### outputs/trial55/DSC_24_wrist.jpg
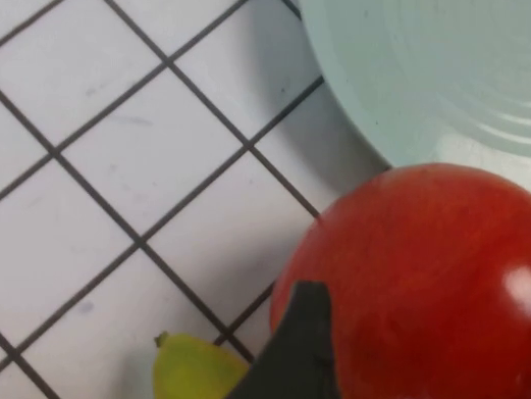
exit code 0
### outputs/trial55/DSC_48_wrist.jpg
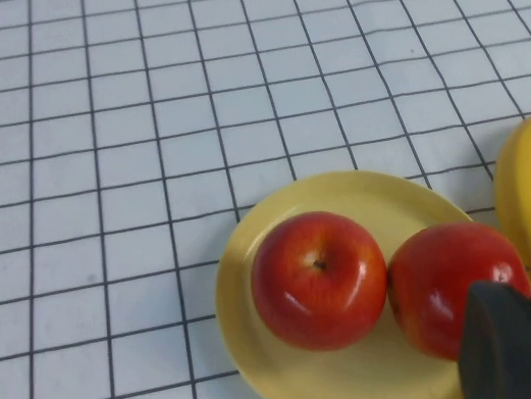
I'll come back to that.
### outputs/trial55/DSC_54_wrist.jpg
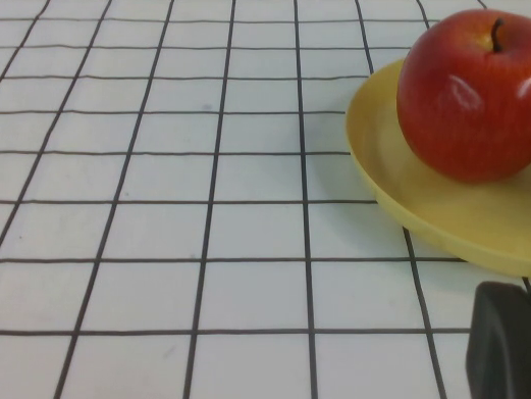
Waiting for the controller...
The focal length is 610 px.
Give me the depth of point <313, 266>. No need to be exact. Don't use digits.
twenty-eight centimetres
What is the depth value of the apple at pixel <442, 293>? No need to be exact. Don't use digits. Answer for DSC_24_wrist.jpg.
eleven centimetres
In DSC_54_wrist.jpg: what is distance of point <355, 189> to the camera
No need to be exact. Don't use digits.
thirty-two centimetres
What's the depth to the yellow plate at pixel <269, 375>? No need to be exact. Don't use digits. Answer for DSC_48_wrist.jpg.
thirty-seven centimetres
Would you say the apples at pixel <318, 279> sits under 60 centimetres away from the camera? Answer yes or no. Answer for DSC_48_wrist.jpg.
yes
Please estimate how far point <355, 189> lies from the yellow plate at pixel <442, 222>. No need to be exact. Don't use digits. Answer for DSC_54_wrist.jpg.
five centimetres
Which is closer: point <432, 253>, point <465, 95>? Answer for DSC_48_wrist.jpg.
point <432, 253>
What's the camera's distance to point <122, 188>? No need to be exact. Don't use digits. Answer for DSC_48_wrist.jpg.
forty-six centimetres
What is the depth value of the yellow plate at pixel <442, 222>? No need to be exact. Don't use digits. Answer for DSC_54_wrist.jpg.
twenty-nine centimetres
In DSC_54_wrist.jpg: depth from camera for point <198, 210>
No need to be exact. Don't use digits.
thirty-one centimetres
